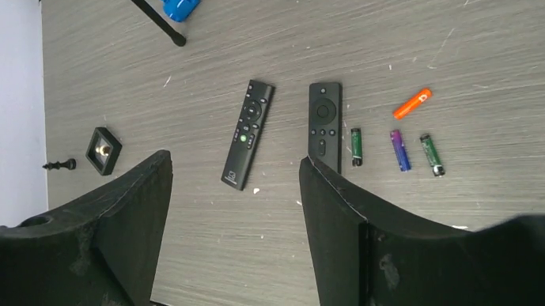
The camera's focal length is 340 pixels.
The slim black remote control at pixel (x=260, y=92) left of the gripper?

No.

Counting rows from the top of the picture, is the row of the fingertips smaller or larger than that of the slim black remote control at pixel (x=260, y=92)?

The row number is larger for the fingertips.

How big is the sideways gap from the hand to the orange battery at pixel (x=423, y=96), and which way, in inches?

It's 7.5 in right.

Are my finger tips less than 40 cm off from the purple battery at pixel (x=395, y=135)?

Yes.

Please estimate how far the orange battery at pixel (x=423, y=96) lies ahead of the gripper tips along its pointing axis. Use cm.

Around 16.0 cm to go.

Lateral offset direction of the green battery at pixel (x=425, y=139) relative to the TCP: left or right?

Right, I think.

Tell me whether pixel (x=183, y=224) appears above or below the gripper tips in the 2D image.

In the 2D image, pixel (x=183, y=224) is below the gripper tips.

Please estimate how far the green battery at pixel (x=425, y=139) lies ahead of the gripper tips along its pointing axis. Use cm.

12.5 cm more.

